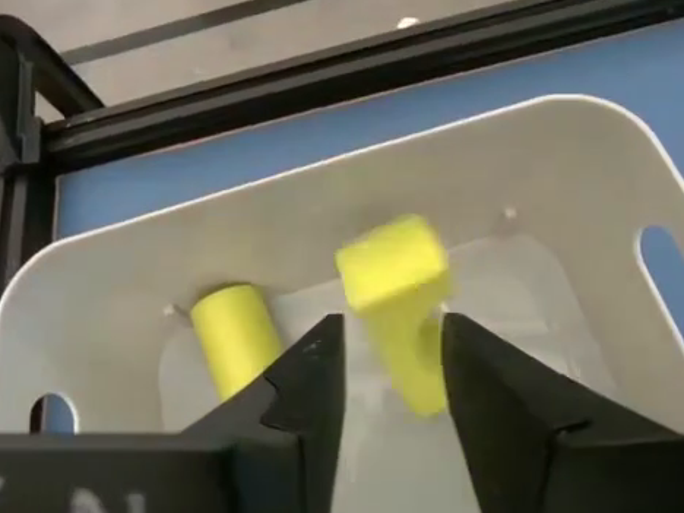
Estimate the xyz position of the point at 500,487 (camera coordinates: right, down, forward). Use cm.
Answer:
(2.5, 3.7, 7.4)

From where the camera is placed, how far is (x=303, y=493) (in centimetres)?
6.2

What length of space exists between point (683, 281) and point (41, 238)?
11.64 inches

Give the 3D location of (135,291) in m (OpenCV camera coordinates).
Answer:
(-0.074, 0.013, 0.170)

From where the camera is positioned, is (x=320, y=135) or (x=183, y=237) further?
(x=320, y=135)

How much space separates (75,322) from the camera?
158 mm

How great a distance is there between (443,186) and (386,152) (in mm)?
31

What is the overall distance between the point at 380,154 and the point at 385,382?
9.7 cm

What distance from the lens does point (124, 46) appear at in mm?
1467

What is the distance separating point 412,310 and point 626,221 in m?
0.071

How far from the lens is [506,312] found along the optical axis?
0.194 metres

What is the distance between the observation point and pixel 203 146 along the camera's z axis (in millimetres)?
251

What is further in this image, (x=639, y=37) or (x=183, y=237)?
(x=639, y=37)

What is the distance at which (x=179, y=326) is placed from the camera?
0.672 feet

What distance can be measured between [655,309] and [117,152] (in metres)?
0.252

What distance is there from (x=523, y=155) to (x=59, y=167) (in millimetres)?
233

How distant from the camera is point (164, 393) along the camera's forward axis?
0.666 feet

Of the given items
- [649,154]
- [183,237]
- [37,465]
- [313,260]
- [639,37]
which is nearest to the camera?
[37,465]

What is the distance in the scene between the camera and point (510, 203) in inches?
7.20

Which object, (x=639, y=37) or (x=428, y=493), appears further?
(x=639, y=37)

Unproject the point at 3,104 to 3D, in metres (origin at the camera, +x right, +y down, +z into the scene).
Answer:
(-0.165, -0.074, 0.231)

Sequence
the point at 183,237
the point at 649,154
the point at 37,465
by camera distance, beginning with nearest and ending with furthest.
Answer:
the point at 37,465 < the point at 649,154 < the point at 183,237

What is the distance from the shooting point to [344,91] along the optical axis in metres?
0.242
